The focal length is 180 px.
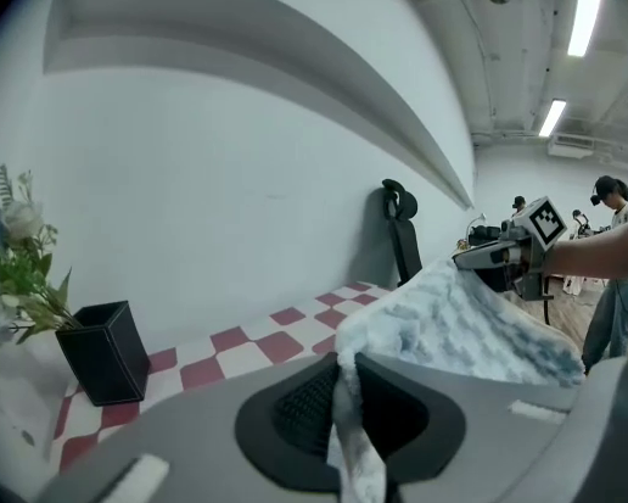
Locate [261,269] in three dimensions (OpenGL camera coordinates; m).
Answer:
(-0.136, -0.046, -0.464)

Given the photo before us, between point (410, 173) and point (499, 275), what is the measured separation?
3.259ft

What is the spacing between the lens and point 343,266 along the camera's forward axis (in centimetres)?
67.1

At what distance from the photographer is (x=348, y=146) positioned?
0.622m

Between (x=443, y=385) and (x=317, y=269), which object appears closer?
(x=443, y=385)

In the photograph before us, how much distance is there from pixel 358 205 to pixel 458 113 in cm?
248.0

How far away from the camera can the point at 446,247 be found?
6.189 ft

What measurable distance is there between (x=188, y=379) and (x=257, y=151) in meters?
0.481

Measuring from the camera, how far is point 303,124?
1.615 feet

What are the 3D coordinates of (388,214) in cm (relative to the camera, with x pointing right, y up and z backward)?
(33.8, 17.2, -78.6)

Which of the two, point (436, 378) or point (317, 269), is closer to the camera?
point (436, 378)

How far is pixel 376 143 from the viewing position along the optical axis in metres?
0.735

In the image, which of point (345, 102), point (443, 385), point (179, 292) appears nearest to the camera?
point (443, 385)

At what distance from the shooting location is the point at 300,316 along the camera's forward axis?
418 mm

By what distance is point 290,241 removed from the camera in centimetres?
51.4

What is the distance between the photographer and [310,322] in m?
0.390

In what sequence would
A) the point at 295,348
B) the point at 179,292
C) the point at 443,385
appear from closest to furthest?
1. the point at 443,385
2. the point at 295,348
3. the point at 179,292

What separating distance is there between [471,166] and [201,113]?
412.4 centimetres

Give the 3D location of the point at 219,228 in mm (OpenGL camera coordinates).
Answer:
(-209, 52, -391)

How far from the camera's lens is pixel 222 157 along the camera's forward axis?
0.374 meters

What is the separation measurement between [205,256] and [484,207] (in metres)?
4.938

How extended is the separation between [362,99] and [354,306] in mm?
773

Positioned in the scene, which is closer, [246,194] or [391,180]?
[246,194]
